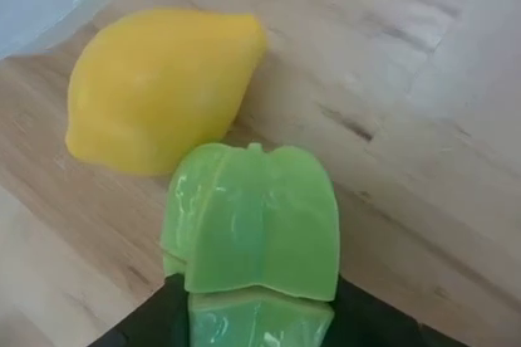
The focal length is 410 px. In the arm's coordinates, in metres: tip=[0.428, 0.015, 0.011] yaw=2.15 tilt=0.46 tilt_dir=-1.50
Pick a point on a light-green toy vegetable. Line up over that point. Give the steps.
Light-green toy vegetable: at (250, 235)
Where the gripper would land: (255, 287)
Error right in the picture ≈ 0.004 m
Error up in the picture ≈ 0.018 m
Picture right, in the arm's axes = (cos(yaw), sin(yaw)) = (cos(2.15), sin(2.15)) = (-0.547, 0.837)
Picture up, in the arm's axes = (-sin(yaw), cos(yaw)) = (-0.837, -0.547)
Move = error right · picture right + error up · picture up = 0.004 · (-0.547, 0.837) + 0.018 · (-0.837, -0.547) = (-0.017, -0.006) m
Goal = tip + move = (0.428, 0.015) + (-0.017, -0.006) = (0.411, 0.009) m
Distance to move = √((-0.017)² + (-0.006)²) = 0.018 m
Lined up to begin with (within 0.02 m)? 0.018 < 0.02, so yes
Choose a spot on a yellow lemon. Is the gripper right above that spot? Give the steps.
Yellow lemon: at (157, 92)
Where the gripper would land: (255, 287)
Error right in the picture ≈ -0.023 m
Error up in the picture ≈ 0.050 m
Picture right, in the arm's axes = (cos(yaw), sin(yaw)) = (cos(2.15), sin(2.15)) = (-0.547, 0.837)
Picture up, in the arm's axes = (-sin(yaw), cos(yaw)) = (-0.837, -0.547)
Move = error right · picture right + error up · picture up = -0.023 · (-0.547, 0.837) + 0.050 · (-0.837, -0.547) = (-0.029, -0.047) m
Goal = tip + move = (0.428, 0.015) + (-0.029, -0.047) = (0.399, -0.032) m
Distance to move = √((-0.029)² + (-0.047)²) = 0.055 m
Lined up (within 0.02 m)? 0.055 ≥ 0.02, so no
